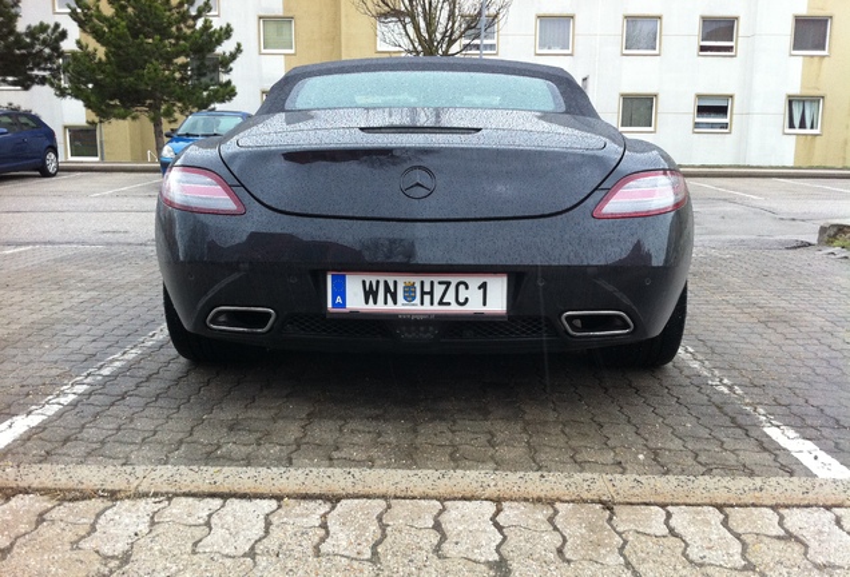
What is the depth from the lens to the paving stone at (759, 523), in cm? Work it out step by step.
Edge pixels: (727, 521), (779, 521)
True span across the view ~ 14.7 cm
Span in pixels = 779 - 727 = 52 px
Focal length ~ 810 px
Depth = focal length * true span / span in pixels = 810 * 14.7 / 52 = 229.0 cm
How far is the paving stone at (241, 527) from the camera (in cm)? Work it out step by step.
Edge pixels: (197, 550), (276, 501)
True span across the view ~ 25.7 cm
Span in pixels = sqrt((276 - 197)**2 + (550 - 501)**2) = 93 px
Depth = focal length * true span / span in pixels = 810 * 25.7 / 93 = 223.8 cm
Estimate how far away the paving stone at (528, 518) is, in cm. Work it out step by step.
Edge pixels: (496, 519), (550, 523)
True span across the view ~ 15.4 cm
Span in pixels = sqrt((550 - 496)**2 + (523 - 519)**2) = 54 px
Depth = focal length * true span / span in pixels = 810 * 15.4 / 54 = 231.0 cm
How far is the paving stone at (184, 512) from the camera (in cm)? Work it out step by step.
Edge pixels: (154, 519), (223, 501)
True span across the view ~ 20.3 cm
Span in pixels = sqrt((223 - 154)**2 + (519 - 501)**2) = 71 px
Depth = focal length * true span / span in pixels = 810 * 20.3 / 71 = 231.6 cm
